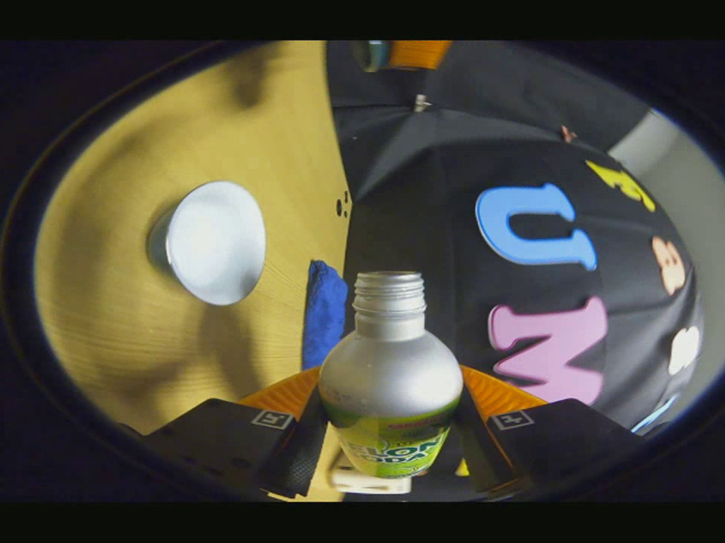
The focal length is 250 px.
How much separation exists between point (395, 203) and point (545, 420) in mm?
587

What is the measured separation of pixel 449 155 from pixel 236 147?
0.483 meters

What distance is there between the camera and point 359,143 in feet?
1.821

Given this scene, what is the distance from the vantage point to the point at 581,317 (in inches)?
13.90

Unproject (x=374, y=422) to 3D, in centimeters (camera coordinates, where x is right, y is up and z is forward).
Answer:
(0.3, -7.0, 7.9)

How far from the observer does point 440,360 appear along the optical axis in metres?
0.093

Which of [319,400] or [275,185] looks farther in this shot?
[275,185]

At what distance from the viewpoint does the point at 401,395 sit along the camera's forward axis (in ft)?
0.263

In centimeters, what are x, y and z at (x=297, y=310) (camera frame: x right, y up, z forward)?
(-9.2, -6.1, 32.6)

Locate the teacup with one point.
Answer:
[214, 242]

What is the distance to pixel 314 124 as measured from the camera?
1.004ft

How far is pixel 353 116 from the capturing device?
0.519m

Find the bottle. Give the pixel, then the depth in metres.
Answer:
(391, 370), 0.086 metres

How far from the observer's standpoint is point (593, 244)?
1.254 feet

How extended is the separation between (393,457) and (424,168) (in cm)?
61.2

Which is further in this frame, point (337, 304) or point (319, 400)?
point (337, 304)

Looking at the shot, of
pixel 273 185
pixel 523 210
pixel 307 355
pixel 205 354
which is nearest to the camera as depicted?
pixel 205 354

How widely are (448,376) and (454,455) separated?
0.467 metres

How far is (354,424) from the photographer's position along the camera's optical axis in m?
0.084
